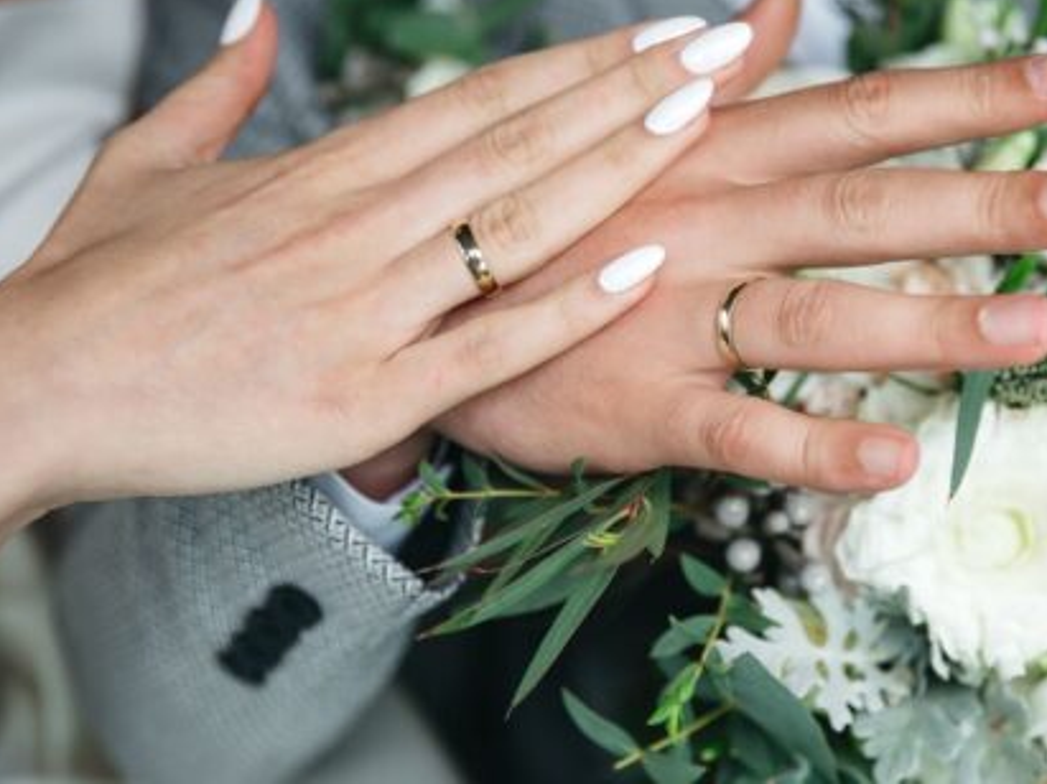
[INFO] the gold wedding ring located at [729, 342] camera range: 393 millimetres.
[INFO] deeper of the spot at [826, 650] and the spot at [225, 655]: The spot at [225, 655].
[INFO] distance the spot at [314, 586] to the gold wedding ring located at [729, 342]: 110 millimetres.
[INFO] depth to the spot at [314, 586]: 429 millimetres.
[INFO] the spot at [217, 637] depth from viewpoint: 453 millimetres.
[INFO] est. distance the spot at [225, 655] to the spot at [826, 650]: 153 millimetres.
